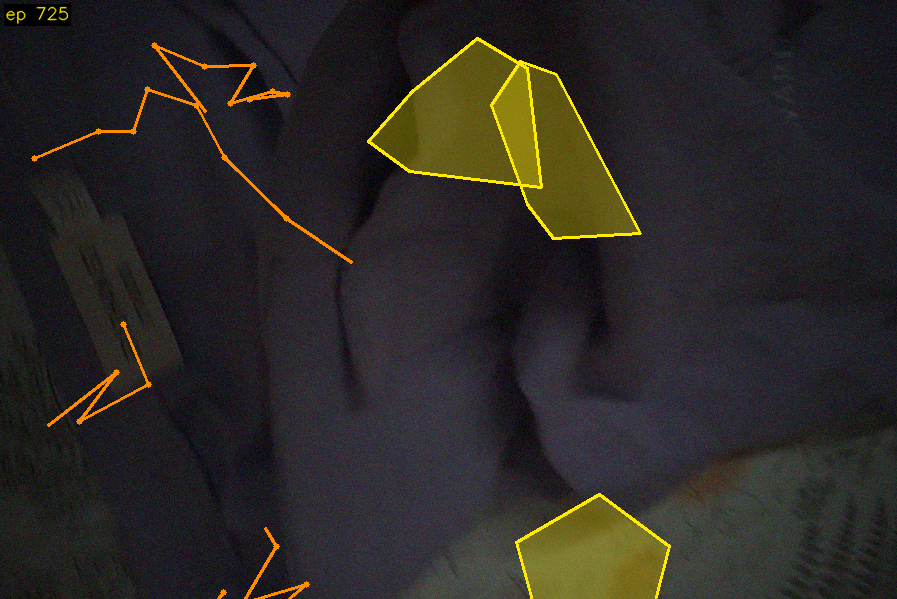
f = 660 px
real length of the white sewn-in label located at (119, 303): 4.1 centimetres.
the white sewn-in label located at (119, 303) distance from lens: 16.2 centimetres.
